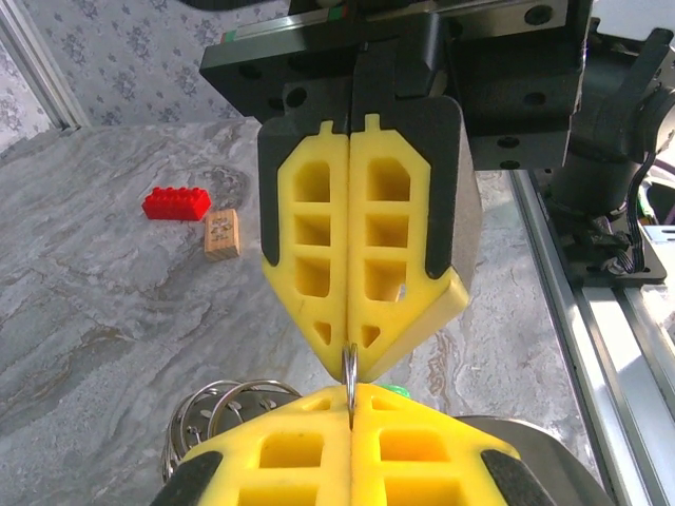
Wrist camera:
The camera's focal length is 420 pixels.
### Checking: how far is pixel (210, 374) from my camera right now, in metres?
0.299 metres

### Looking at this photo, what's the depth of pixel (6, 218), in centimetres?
48.6 centimetres

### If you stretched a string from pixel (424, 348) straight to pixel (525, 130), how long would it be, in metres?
0.203 metres

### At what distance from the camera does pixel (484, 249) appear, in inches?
14.3 inches

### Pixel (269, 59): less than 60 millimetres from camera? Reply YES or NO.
NO

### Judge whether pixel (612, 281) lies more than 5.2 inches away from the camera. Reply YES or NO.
YES

